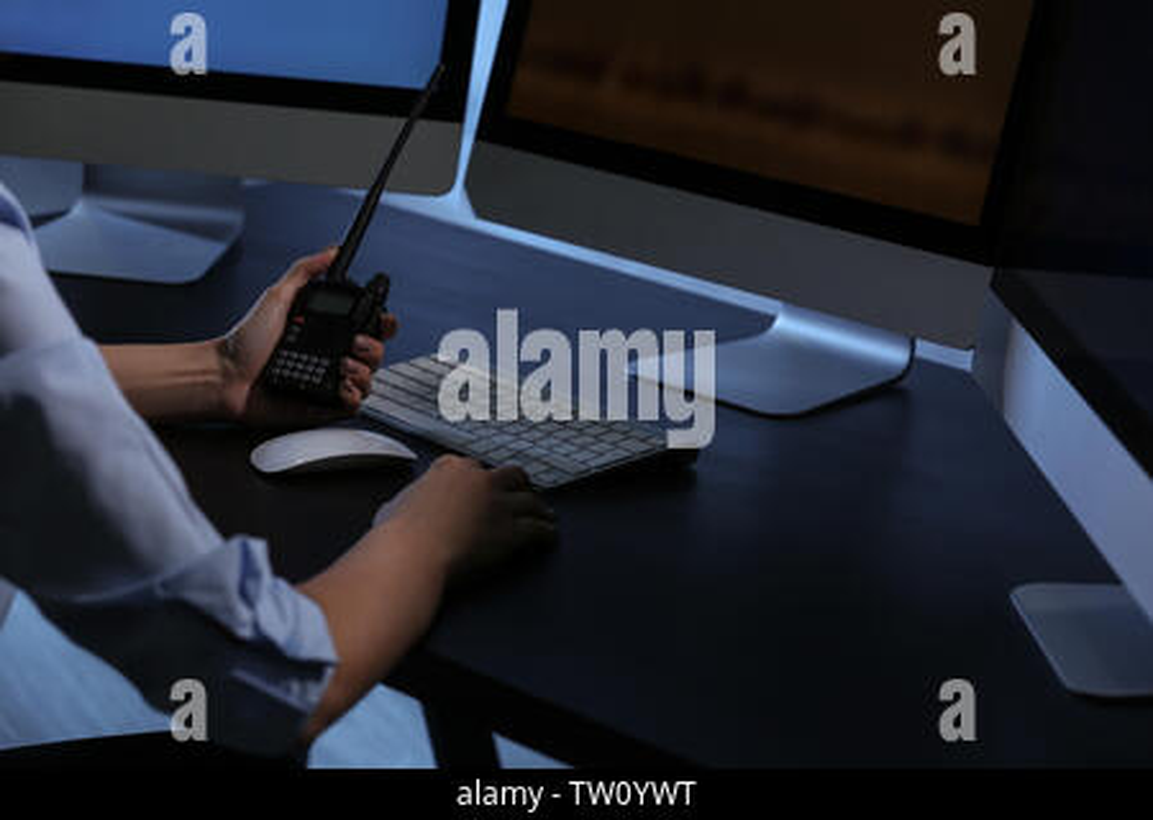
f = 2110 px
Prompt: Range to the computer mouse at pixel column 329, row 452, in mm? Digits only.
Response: 1329

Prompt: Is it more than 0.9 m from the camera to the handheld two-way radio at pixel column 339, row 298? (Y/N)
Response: Y.

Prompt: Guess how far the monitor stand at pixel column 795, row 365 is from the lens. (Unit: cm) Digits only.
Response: 160.9

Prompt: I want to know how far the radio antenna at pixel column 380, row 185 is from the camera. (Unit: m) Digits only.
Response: 1.528

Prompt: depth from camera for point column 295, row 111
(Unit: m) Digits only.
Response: 1.623

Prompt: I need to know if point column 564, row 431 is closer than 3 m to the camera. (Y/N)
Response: Y.

